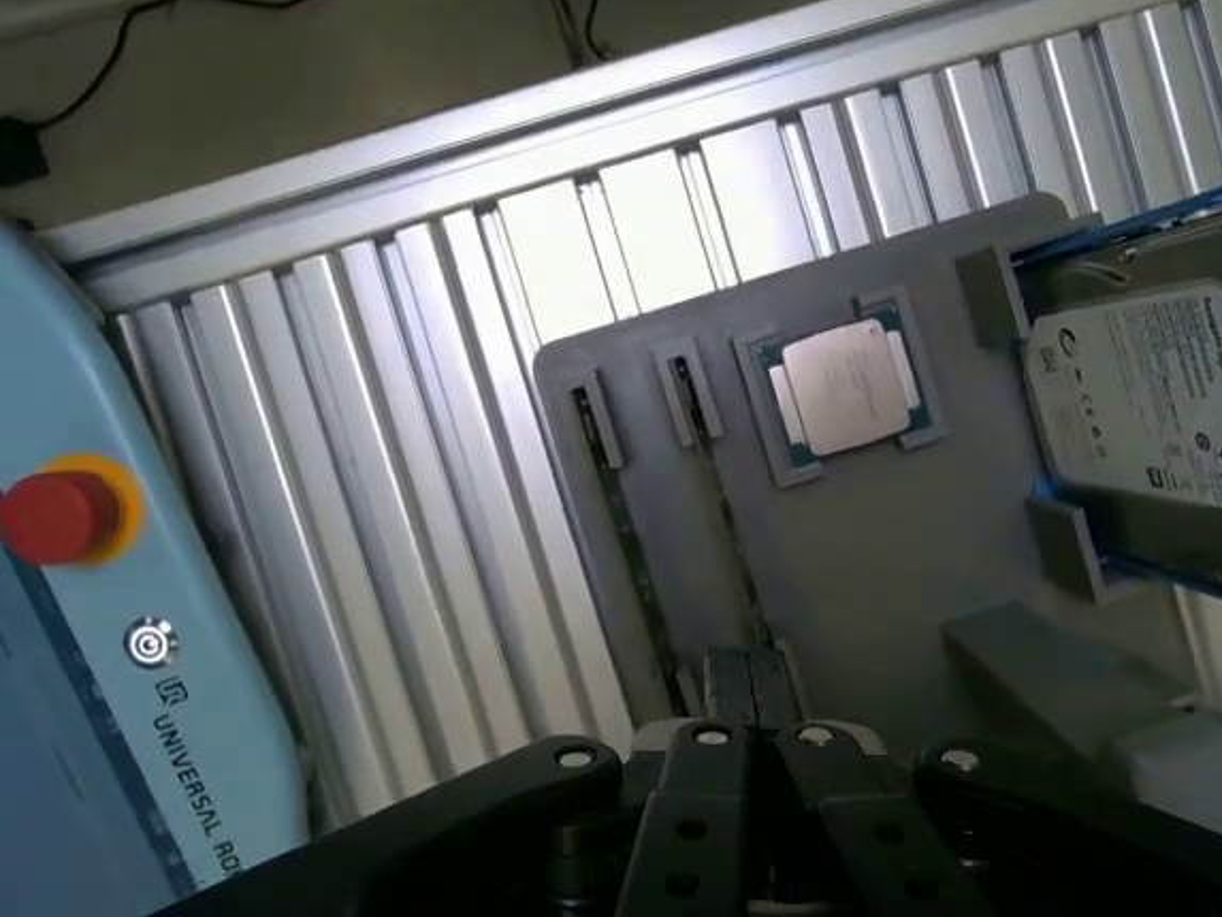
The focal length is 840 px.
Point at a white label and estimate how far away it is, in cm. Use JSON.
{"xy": [1144, 382], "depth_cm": 23.5}
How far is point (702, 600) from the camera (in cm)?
31.3
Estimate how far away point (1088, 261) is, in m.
0.247
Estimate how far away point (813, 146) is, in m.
0.318
